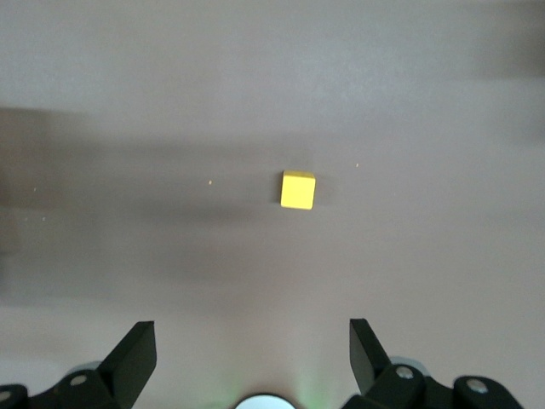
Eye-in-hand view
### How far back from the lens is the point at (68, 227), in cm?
59.7

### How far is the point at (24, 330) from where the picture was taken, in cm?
66.9

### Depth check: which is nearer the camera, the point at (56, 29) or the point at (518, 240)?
point at (56, 29)

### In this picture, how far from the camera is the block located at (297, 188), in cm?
51.4

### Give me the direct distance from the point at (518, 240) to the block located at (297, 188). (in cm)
40.9

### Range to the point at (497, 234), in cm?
57.4

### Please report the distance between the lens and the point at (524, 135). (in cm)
52.3

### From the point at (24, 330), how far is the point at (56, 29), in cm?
58.0

